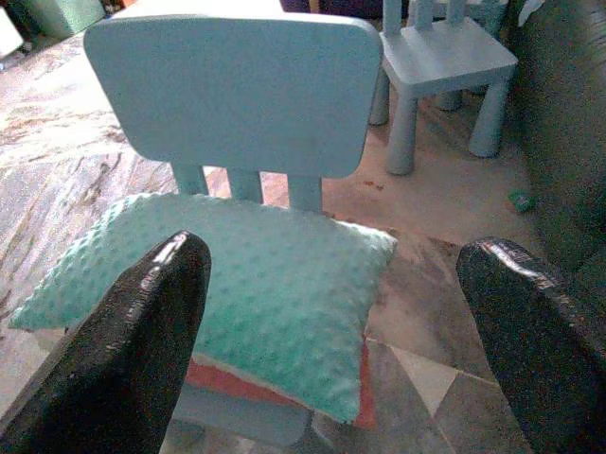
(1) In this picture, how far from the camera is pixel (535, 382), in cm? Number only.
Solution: 7.5
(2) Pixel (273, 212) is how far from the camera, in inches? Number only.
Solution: 19.3
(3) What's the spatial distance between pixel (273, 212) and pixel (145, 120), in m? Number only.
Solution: 0.230
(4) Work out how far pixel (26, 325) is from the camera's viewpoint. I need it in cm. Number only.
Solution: 46.3
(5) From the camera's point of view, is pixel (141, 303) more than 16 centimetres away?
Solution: no
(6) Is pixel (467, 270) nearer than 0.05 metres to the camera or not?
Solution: no
